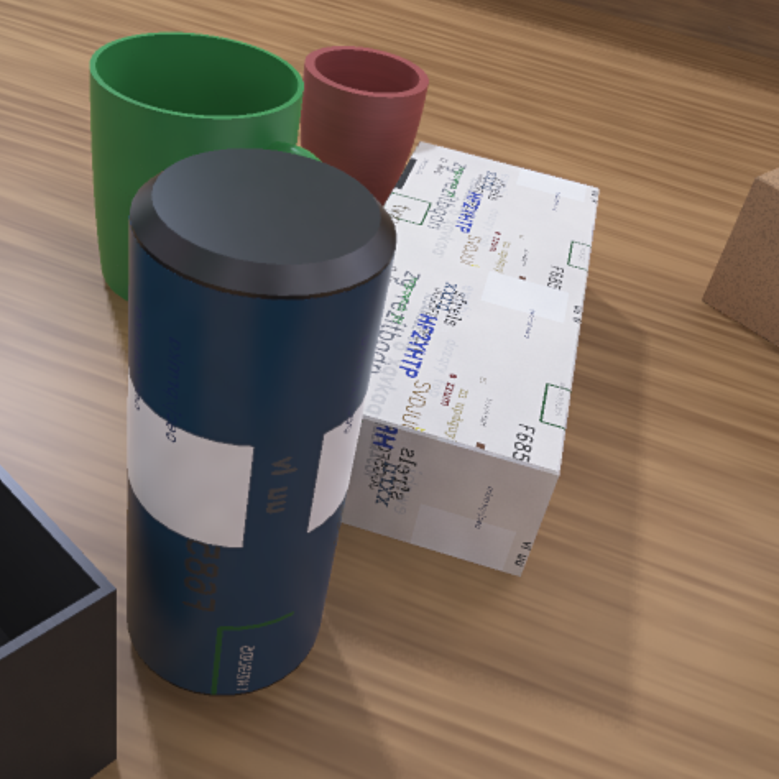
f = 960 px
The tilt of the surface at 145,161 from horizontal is 90 deg.
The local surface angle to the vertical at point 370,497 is 0 deg.
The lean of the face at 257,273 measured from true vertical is 45 deg.
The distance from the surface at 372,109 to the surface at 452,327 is 14 centimeters.
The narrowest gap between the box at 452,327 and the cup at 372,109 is 1 centimeter.
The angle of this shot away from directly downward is 51 deg.
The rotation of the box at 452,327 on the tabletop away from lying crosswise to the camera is 76 deg.
